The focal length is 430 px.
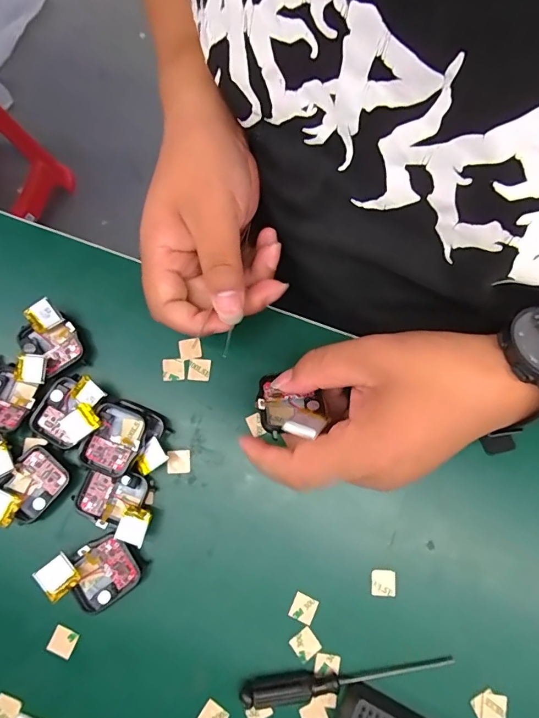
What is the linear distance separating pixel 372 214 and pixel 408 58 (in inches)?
3.45

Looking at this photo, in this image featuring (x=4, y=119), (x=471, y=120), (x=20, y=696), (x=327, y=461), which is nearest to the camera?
(x=471, y=120)

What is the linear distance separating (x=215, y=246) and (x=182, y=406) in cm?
11.8

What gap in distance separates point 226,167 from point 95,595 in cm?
27.2

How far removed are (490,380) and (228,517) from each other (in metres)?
0.184

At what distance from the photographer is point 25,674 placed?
0.880ft

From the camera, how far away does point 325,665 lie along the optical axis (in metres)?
0.271

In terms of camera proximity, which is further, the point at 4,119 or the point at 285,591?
the point at 4,119

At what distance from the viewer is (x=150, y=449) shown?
28.0 cm

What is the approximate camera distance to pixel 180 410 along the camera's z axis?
0.993ft

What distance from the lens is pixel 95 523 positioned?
0.904ft

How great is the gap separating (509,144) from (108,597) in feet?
1.055

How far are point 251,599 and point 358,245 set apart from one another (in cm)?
23.8

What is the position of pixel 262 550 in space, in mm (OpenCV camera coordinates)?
(-5, 128, 286)

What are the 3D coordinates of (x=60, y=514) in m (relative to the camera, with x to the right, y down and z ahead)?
(-0.136, 0.102, 0.279)

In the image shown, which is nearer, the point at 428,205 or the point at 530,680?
the point at 428,205

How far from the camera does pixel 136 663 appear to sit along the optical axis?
10.46 inches

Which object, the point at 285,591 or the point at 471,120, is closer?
the point at 471,120

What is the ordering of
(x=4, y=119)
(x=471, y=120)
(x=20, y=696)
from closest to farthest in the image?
1. (x=471, y=120)
2. (x=20, y=696)
3. (x=4, y=119)

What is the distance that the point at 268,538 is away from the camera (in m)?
0.288

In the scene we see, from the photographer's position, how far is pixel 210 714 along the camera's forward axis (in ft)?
0.865

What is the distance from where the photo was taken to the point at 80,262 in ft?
1.070

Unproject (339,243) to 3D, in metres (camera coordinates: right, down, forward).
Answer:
(0.045, -0.075, 0.278)
